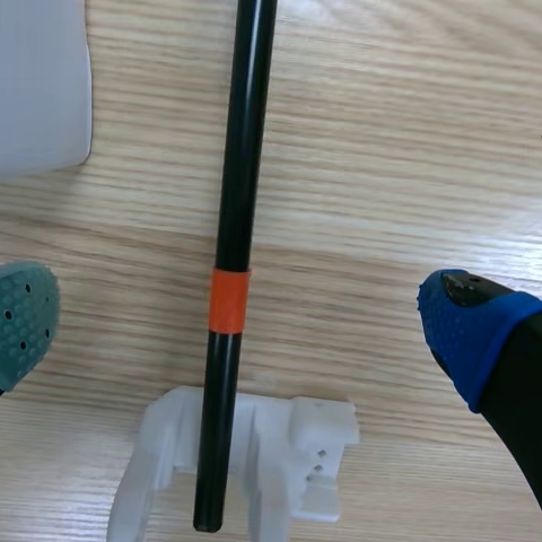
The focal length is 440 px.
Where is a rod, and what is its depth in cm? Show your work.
Location: (237, 203)
Opposite edges: (215, 263), (248, 267)
Apparent size = sqrt((248 - 215)^2 + (267 - 263)^2) = 33 px
Actual size: about 1.1 cm
Depth = focal length * actual size / apparent size = 440 * 1.1 / 33 = 14.7 cm
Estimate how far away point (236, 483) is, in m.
0.205
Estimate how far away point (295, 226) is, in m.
0.167
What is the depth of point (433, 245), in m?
0.172
